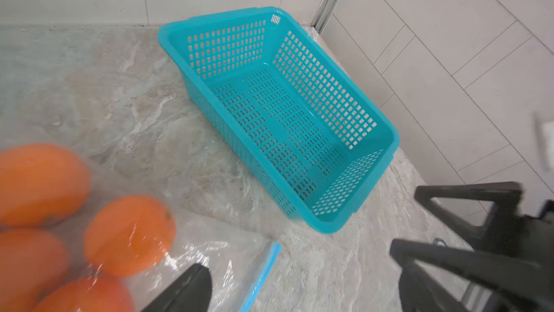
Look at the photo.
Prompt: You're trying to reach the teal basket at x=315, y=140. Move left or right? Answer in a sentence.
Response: To reach the teal basket at x=315, y=140, the hand has to go right.

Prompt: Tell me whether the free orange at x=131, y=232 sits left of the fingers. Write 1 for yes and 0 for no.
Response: 1

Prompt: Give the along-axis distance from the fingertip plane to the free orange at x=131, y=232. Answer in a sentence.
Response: The approach depth from the fingertips to the free orange at x=131, y=232 is about 103 mm.

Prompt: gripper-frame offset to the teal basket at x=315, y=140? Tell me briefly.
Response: It's 17 mm right, 131 mm down and 355 mm forward.

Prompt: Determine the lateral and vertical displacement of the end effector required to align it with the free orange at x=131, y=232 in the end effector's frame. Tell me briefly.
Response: It's 175 mm left and 95 mm down.

